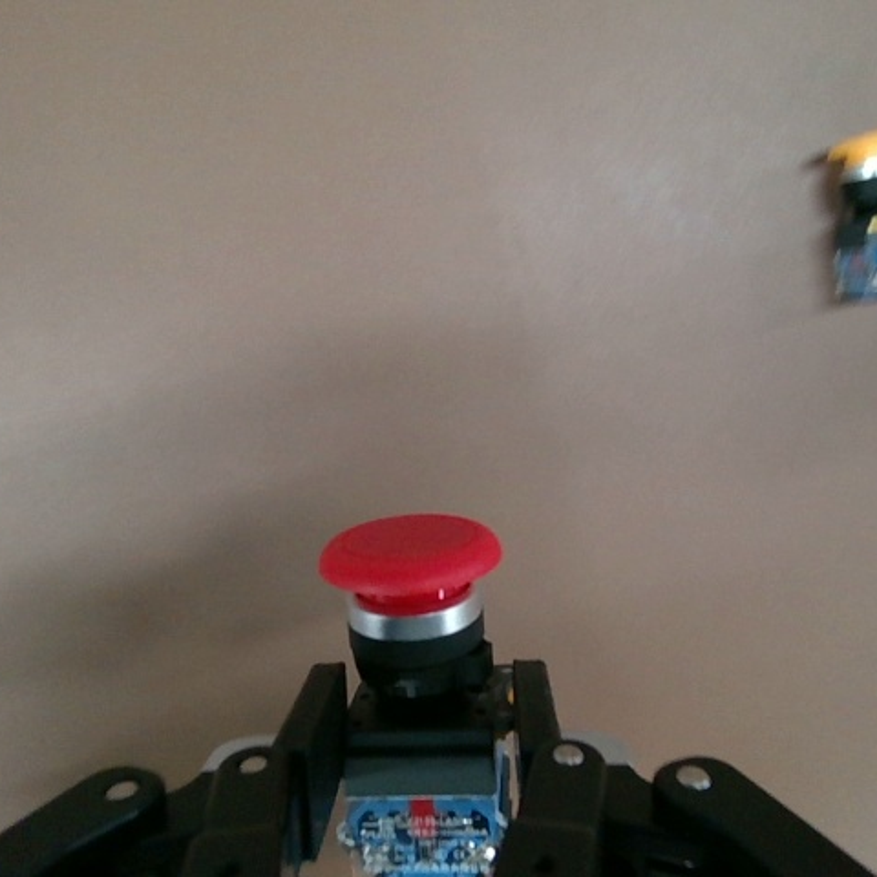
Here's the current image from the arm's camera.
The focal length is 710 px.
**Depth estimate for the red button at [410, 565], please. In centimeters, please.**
14.0

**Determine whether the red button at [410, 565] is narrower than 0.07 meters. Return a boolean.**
true

